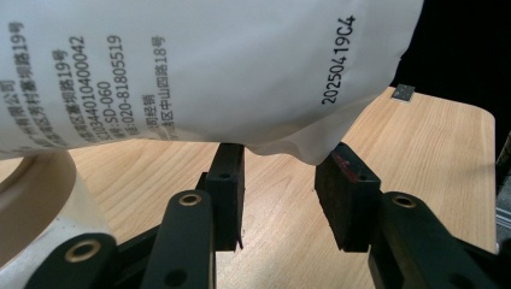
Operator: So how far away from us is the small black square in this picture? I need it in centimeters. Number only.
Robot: 32.8
